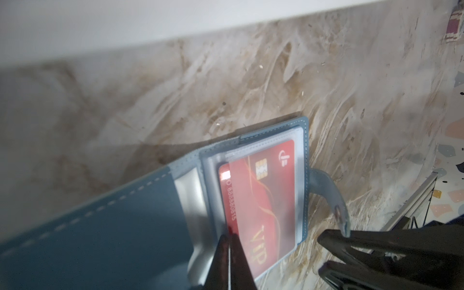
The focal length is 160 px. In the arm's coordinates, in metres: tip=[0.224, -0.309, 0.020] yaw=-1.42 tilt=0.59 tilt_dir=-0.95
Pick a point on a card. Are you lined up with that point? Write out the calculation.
Card: at (257, 179)
Where the gripper would land: (219, 236)
Error right in the image ~ 0.019 m
Error up in the image ~ 0.034 m
Image right, in the arm's axes = (cos(yaw), sin(yaw)) = (cos(-1.42), sin(-1.42)) = (0.150, -0.989)
Image up, in the arm's axes = (-sin(yaw), cos(yaw)) = (0.989, 0.150)
Move = error right * image right + error up * image up = 0.019 * (0.150, -0.989) + 0.034 * (0.989, 0.150) = (0.036, -0.014) m
Goal = tip + move = (0.224, -0.309) + (0.036, -0.014) = (0.260, -0.323) m
Length of the move = sqrt(0.036**2 + (-0.014)**2) = 0.039 m
Lined up (within 0.02 m)? 0.039 >= 0.02, so no
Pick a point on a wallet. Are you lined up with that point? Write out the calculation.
Wallet: at (157, 210)
Where the gripper would land: (219, 236)
Error right in the image ~ -0.036 m
Error up in the image ~ 0.035 m
Image right, in the arm's axes = (cos(yaw), sin(yaw)) = (cos(-1.42), sin(-1.42)) = (0.150, -0.989)
Image up, in the arm's axes = (-sin(yaw), cos(yaw)) = (0.989, 0.150)
Move = error right * image right + error up * image up = -0.036 * (0.150, -0.989) + 0.035 * (0.989, 0.150) = (0.029, 0.041) m
Goal = tip + move = (0.224, -0.309) + (0.029, 0.041) = (0.253, -0.268) m
Length of the move = sqrt(0.029**2 + 0.041**2) = 0.050 m
Lined up (within 0.02 m)? 0.050 >= 0.02, so no
